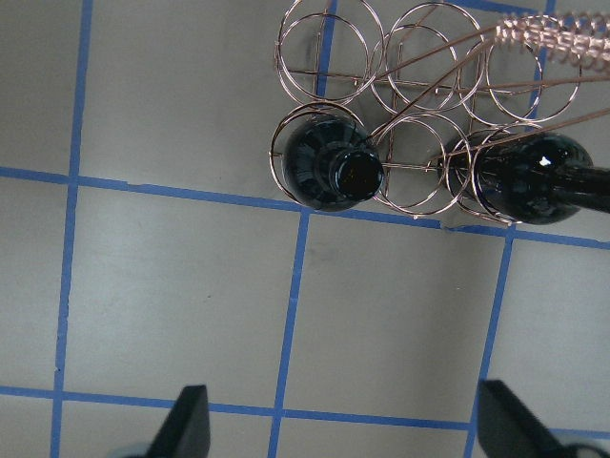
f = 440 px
Could you figure out which of the spot at pixel 543,145 and the spot at pixel 346,436 is farther away? Format: JSON

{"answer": "spot at pixel 346,436"}

Tell me the distance from the viewpoint to the spot at pixel 470,100. (in cm) Format: JSON

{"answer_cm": 47.7}

How far does the spot at pixel 213,53 lie from the point of view of this shot in cm? Format: JSON

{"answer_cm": 45.1}

From the camera's point of view, is the spot at pixel 236,190 more than 100 cm away? Format: JSON

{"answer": false}

Check whether the distance from the camera to the spot at pixel 17,103 exceeds 100 cm. Format: JSON

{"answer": false}

